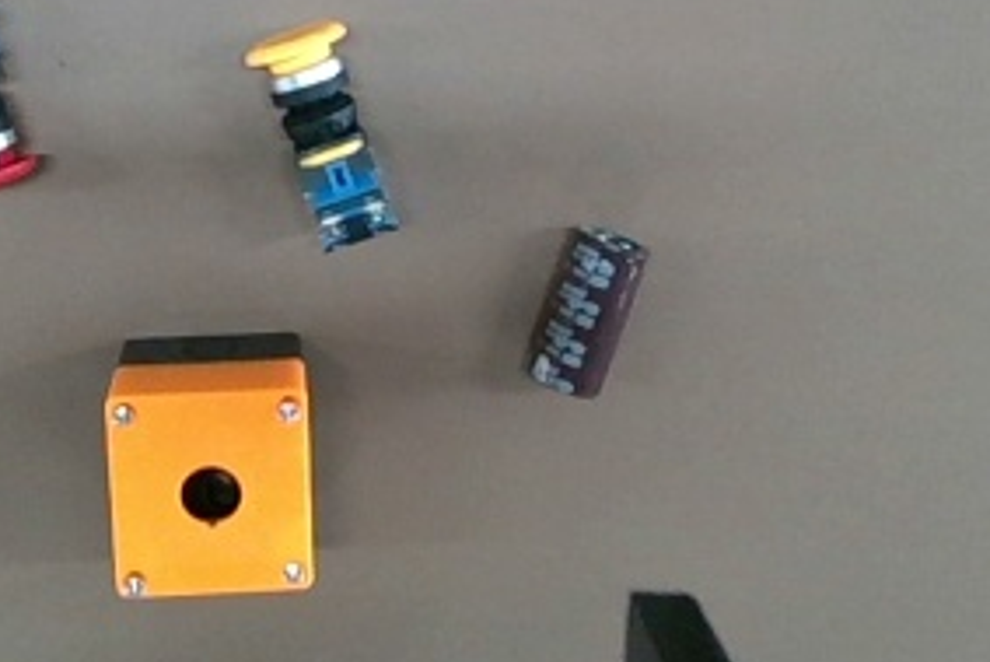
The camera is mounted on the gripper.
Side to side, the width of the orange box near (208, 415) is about 0.071 m.
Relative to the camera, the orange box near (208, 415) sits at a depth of 0.482 m.
